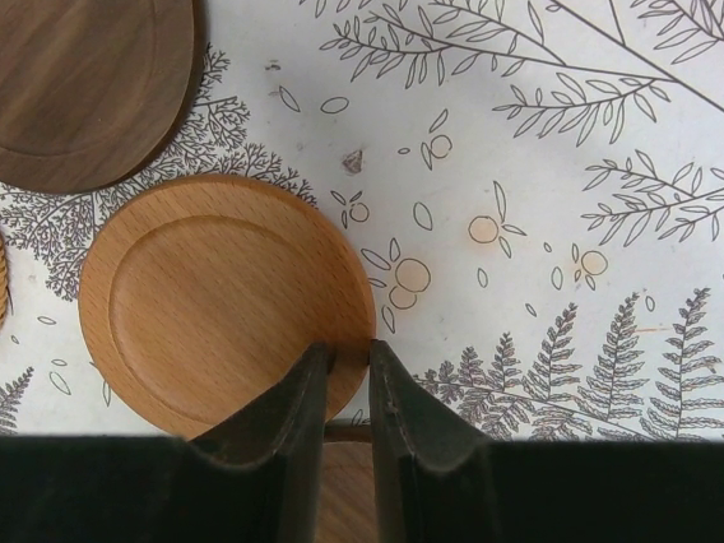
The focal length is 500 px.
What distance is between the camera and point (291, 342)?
151mm

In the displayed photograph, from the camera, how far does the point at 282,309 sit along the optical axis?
147 mm

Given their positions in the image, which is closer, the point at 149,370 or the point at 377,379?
the point at 377,379

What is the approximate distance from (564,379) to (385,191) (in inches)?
3.24

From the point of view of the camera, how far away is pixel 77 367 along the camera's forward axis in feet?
0.539

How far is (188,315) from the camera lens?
0.492ft

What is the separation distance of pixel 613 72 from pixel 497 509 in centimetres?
13.0

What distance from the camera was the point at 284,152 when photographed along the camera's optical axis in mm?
138

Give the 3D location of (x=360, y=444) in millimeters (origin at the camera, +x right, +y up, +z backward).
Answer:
(-1, -57, -162)

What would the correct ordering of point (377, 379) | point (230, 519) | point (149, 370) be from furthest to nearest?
point (149, 370) → point (377, 379) → point (230, 519)

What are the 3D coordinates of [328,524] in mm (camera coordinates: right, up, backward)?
(-12, -90, -175)

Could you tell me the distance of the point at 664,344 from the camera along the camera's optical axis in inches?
6.02

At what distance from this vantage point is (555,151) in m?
0.135

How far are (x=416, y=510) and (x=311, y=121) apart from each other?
0.108m

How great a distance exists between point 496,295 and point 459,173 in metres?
0.038

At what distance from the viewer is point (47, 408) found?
0.559 feet

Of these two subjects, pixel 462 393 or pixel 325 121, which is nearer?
pixel 325 121

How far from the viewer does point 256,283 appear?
0.476 ft

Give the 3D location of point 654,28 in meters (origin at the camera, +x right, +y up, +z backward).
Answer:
(0.072, 0.060, -0.125)

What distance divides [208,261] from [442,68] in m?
0.083

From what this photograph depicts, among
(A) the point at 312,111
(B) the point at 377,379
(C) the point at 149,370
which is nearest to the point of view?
(B) the point at 377,379

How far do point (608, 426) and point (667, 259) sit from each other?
5.8 centimetres
